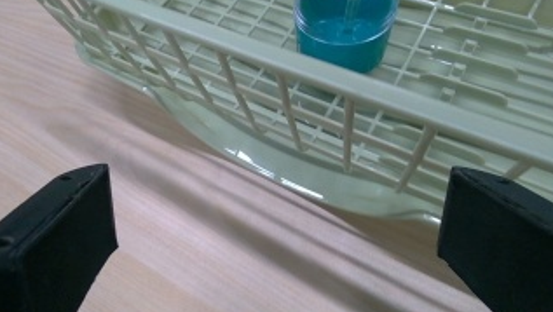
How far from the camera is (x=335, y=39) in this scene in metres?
0.23

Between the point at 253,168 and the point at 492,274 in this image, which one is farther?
the point at 253,168

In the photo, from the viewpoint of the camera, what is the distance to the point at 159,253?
25.7 cm

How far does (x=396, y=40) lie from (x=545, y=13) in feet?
0.33

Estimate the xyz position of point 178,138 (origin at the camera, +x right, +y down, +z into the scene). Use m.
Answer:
(-0.078, -0.014, 0.298)

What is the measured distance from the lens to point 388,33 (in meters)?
0.25

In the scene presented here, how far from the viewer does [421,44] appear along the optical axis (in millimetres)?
285

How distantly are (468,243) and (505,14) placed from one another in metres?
0.24

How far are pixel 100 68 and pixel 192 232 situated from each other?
0.14m

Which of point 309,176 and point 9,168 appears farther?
point 9,168

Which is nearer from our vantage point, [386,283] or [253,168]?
[386,283]

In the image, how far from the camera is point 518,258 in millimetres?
79

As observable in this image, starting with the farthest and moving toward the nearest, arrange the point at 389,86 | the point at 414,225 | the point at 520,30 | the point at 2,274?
the point at 520,30 → the point at 414,225 → the point at 389,86 → the point at 2,274

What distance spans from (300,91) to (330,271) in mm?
124

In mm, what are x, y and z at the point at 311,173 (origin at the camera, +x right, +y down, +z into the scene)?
(24, 12, 270)

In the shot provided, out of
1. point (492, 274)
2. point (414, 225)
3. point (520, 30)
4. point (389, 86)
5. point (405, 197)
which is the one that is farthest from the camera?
point (520, 30)

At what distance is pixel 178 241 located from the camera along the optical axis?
10.25 inches

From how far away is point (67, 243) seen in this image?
0.07 meters

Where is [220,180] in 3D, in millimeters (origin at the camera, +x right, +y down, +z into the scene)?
(-42, 18, 279)

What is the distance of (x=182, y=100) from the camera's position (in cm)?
28.1

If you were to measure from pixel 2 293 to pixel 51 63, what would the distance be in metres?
0.36

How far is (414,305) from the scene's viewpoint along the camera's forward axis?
0.23 meters

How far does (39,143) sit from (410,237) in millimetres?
301
